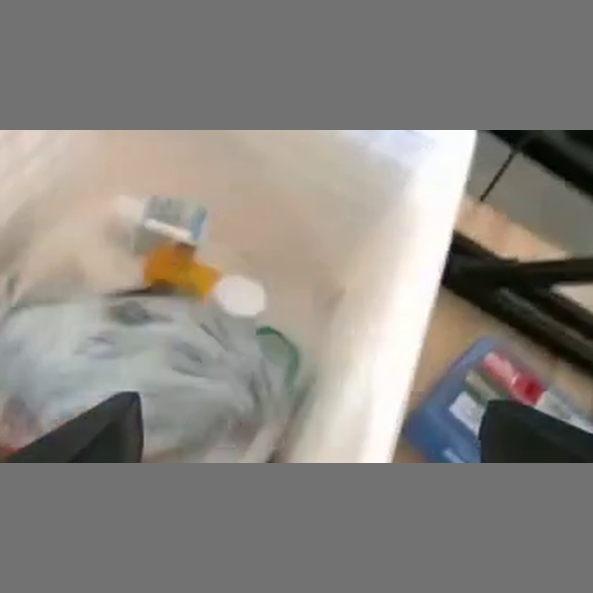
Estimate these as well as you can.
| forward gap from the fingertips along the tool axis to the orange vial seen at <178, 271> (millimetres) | 343 |
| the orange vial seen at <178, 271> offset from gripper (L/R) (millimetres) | 78 to the left |
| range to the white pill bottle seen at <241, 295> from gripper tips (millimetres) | 302 |
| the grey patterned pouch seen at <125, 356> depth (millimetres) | 306 |
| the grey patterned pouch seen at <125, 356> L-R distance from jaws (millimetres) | 84 to the left |
